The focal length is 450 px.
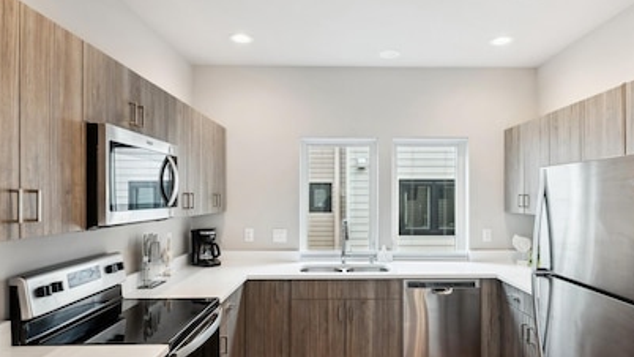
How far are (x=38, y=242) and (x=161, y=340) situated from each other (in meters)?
0.69

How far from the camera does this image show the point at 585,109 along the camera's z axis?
2658 mm

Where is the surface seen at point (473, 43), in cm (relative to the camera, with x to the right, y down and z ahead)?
(117, -99, 331)

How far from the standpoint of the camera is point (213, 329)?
241 centimetres

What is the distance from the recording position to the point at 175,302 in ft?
8.03

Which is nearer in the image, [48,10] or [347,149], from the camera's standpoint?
[48,10]

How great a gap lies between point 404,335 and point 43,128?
2.67 meters

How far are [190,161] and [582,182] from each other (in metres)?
2.26

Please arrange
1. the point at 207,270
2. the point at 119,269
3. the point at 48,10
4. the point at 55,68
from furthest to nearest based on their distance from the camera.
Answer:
the point at 207,270 → the point at 119,269 → the point at 48,10 → the point at 55,68

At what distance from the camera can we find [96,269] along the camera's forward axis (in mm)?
2250

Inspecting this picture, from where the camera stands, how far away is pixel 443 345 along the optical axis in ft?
10.7

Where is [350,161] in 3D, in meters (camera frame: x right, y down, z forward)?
(0.32, -0.14, 4.08)

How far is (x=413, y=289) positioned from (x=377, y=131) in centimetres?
143

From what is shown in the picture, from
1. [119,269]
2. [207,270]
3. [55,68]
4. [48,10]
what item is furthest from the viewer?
[207,270]

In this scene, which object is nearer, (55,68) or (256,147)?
(55,68)

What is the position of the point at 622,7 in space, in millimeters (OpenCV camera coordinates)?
(1833, -1022, 2648)

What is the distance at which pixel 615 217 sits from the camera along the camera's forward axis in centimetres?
165

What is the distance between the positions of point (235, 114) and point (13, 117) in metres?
2.66

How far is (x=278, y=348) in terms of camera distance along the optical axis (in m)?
3.29

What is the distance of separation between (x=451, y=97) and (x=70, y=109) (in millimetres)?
3109

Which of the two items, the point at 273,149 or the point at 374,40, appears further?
the point at 273,149

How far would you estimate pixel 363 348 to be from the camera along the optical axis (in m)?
3.27

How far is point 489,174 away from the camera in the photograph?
391 cm
